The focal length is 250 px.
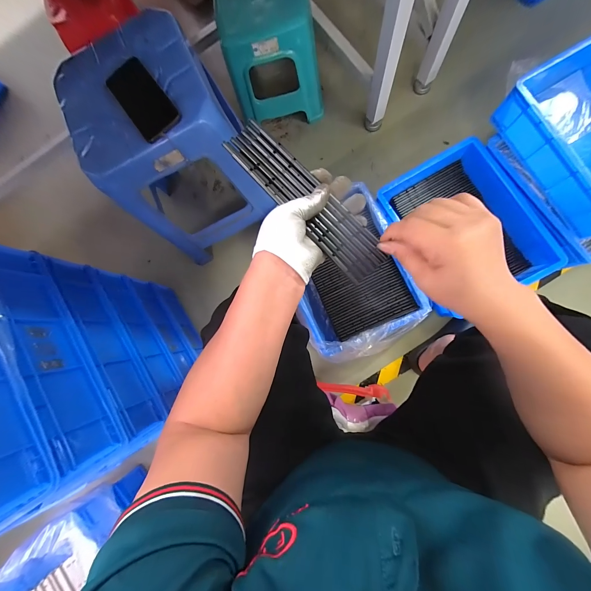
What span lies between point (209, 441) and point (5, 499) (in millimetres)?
239

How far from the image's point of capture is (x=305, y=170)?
29.6cm

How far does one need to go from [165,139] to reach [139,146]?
53 mm

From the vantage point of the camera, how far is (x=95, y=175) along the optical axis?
0.46 meters

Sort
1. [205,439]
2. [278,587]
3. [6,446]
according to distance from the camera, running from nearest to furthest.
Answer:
[278,587] → [205,439] → [6,446]

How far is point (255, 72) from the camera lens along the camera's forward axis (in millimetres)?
888

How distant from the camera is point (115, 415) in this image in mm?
430

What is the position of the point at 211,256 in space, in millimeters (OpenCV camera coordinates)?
(-288, -133, 866)

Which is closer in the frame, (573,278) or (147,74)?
(147,74)

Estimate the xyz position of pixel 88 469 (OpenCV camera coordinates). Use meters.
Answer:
(-0.330, 0.277, 0.402)

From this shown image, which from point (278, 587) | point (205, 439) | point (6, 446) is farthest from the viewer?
point (6, 446)

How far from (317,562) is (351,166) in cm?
92.7

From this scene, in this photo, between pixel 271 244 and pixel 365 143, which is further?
pixel 365 143

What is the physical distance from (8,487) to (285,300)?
1.234ft

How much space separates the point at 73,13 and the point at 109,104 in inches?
28.79

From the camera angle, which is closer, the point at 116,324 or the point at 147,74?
the point at 147,74

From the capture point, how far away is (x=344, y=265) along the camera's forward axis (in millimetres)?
306

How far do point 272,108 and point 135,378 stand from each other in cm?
84.9

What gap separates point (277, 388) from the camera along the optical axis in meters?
0.38

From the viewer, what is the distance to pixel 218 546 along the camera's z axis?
17.2cm

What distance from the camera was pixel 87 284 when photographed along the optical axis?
53.1 cm

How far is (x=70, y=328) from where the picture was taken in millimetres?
436

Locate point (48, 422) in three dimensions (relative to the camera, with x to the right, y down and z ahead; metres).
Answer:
(-0.334, 0.172, 0.340)
